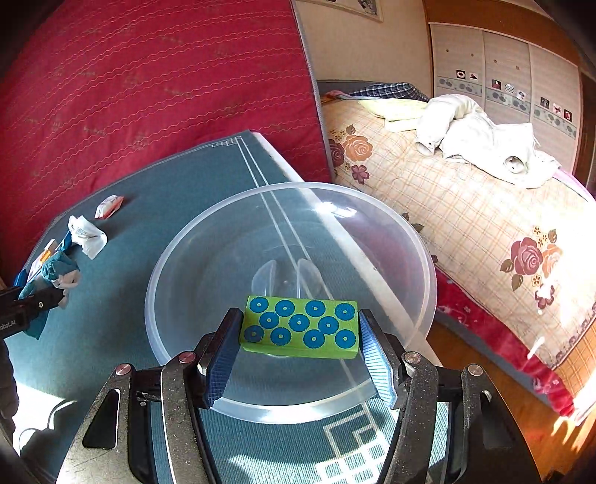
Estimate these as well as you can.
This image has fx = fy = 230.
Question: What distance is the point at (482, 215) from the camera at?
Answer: approximately 22.9 inches

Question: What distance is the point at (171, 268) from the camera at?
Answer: approximately 7.2 inches

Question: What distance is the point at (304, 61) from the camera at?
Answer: approximately 24.7 inches

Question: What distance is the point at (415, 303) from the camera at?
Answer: approximately 5.6 inches

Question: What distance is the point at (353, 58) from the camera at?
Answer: approximately 59.5 inches

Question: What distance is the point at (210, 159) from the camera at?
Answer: approximately 18.4 inches

